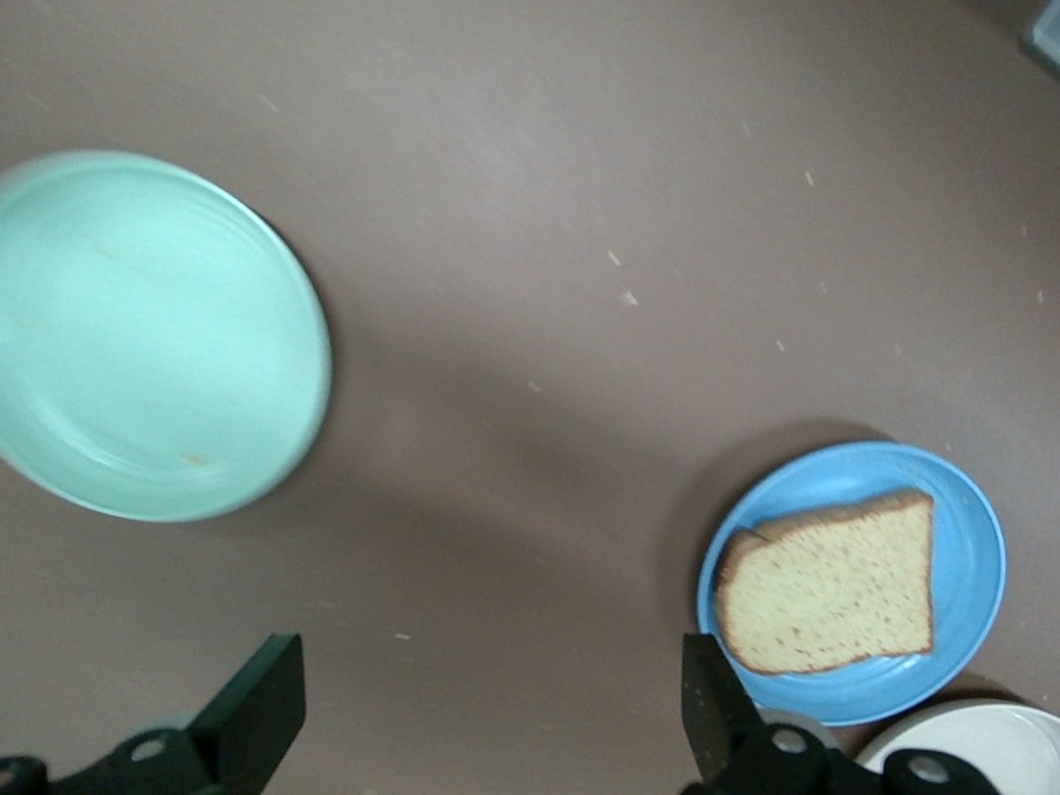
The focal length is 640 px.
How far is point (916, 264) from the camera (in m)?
0.379
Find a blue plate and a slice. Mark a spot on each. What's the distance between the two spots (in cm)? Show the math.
Blue plate: pixel (873, 688), depth ≈ 43.2 cm
Slice: pixel (822, 588), depth ≈ 40.2 cm
Offset across the image ≈ 9.1 cm
Depth offset = 43.2 - 40.2 = 3.0 cm
Distance = √(offset across the image² + depth offset²) = √(9.1² + 3.0²) = 9.6 cm
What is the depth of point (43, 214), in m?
0.340
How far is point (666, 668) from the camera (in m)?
0.442
